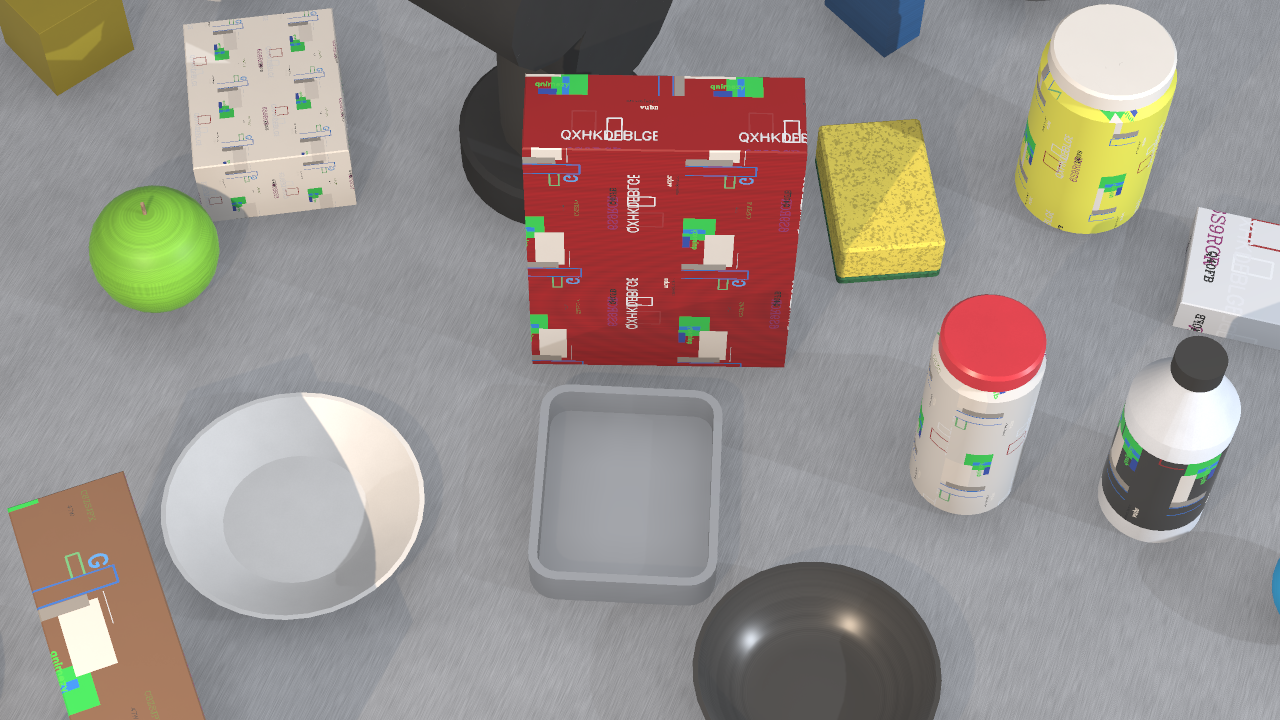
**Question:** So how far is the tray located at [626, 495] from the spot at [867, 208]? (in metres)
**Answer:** My estimate is 0.25 m.

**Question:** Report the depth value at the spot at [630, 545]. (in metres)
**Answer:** Depth: 1.45 m.

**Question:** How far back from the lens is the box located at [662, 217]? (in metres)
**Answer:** The box located at [662, 217] sits about 1.40 m away.

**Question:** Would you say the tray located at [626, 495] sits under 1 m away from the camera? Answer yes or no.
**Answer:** No.

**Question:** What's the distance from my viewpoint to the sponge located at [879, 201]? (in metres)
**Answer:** Around 1.56 m.

